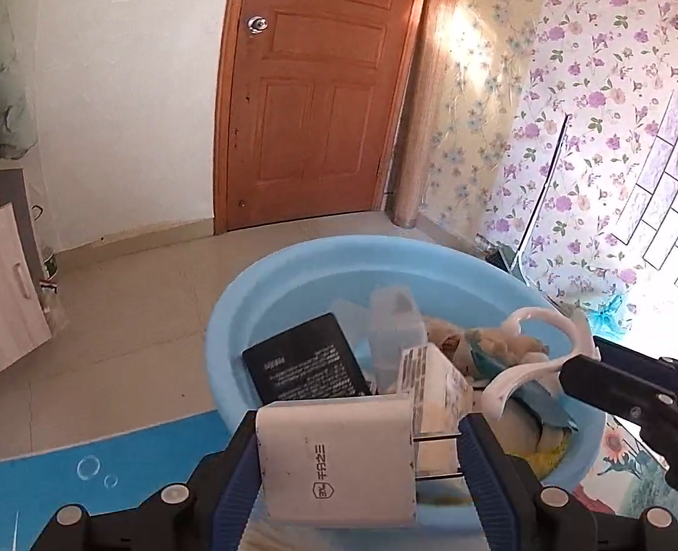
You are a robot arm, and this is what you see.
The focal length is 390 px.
how far behind point (646,253), depth-wise, is point (146,193)?
A. 0.36 m
B. 0.21 m
A. 0.36 m
What is the depth value of point (503,129)?
A. 1.41 m
B. 3.07 m
A. 1.41 m
depth check: point (506,57) vs point (65,148), which is farther
A. point (506,57)
B. point (65,148)
A. point (506,57)
Is it more than 2.1 m from the camera to point (225,149)?
A. No
B. Yes
A. No
Let me check the distance from point (646,253) to point (506,57).
A. 0.94 m
B. 0.67 m
C. 0.48 m
D. 1.32 m
A. 0.94 m
Next, the distance between point (225,149) and point (146,193).
A. 0.09 m
B. 0.36 m
C. 0.18 m
B. 0.36 m
